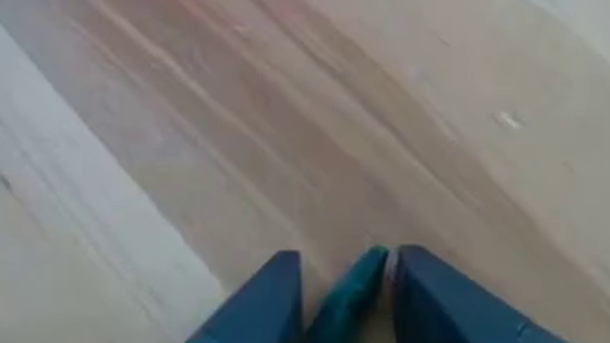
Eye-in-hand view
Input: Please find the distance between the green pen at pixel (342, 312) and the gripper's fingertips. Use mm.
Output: 14
